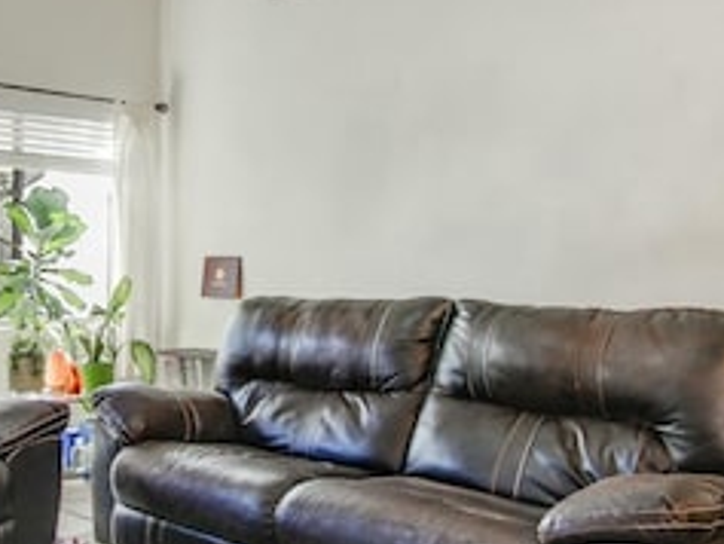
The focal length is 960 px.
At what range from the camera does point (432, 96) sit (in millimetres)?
4351

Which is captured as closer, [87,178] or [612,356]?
[612,356]

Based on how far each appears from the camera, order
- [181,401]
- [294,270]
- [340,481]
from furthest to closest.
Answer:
[294,270]
[181,401]
[340,481]

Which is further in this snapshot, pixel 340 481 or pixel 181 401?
pixel 181 401

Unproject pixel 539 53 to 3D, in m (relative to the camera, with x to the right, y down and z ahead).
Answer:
(0.71, -0.90, 4.02)

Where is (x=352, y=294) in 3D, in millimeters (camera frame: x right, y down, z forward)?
(-61, 103, 4642)

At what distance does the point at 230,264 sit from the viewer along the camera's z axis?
519 cm

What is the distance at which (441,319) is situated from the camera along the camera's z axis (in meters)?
3.55

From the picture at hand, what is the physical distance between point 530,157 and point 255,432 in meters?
1.58

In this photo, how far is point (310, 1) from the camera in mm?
4835

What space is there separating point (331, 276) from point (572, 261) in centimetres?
127

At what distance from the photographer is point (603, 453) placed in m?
2.98

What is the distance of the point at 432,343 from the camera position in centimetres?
353

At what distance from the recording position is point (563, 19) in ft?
13.0

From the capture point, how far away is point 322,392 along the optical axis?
3687 millimetres

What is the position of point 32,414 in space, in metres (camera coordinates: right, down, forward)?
(-1.19, 0.51, 3.36)

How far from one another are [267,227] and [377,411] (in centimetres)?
181

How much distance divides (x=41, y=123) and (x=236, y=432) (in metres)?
2.40

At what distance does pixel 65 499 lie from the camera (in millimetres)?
4592

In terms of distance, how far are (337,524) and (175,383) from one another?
275cm

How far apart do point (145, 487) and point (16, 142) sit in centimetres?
256

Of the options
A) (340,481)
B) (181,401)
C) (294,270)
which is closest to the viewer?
(340,481)

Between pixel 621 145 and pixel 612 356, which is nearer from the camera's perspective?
pixel 612 356
